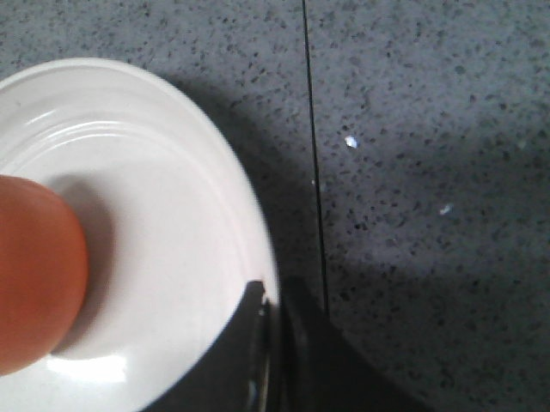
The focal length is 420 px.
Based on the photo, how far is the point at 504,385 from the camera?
12.2cm

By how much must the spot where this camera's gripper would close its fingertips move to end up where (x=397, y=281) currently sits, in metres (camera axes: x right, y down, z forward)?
(0.037, -0.004, 0.020)

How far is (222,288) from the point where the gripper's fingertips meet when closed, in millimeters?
32

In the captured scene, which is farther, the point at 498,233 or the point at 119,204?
the point at 119,204

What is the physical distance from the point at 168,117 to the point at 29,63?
11.0cm

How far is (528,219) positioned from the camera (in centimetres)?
12.9

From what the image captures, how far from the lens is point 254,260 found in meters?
0.130

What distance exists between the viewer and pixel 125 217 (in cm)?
16.1

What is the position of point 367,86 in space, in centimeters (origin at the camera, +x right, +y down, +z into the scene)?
(3.5, -4.0, 15.4)

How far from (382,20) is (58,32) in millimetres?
157

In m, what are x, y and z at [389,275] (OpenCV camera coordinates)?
(0.038, 0.026, 0.138)

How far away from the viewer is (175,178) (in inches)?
6.14

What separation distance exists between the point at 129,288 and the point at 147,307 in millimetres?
10

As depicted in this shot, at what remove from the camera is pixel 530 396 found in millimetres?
120

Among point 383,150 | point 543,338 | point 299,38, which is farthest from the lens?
point 299,38

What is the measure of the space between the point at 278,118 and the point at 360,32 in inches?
1.75

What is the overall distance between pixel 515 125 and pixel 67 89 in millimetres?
161

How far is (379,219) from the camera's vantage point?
143 mm

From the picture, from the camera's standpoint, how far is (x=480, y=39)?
5.73 inches

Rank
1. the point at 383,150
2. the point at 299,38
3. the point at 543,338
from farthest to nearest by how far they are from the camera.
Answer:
1. the point at 299,38
2. the point at 383,150
3. the point at 543,338

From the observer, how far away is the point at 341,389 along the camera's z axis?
6.6 cm

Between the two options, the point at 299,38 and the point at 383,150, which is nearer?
the point at 383,150

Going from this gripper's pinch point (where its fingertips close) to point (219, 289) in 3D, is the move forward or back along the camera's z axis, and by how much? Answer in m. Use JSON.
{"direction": "forward", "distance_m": 0.025}

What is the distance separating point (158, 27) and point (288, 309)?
0.490 ft

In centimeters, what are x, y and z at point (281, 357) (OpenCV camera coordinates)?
(0.2, 4.0, 10.4)

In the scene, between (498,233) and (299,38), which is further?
(299,38)

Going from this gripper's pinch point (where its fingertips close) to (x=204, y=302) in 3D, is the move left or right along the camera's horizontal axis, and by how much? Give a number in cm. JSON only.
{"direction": "left", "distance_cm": 2.6}
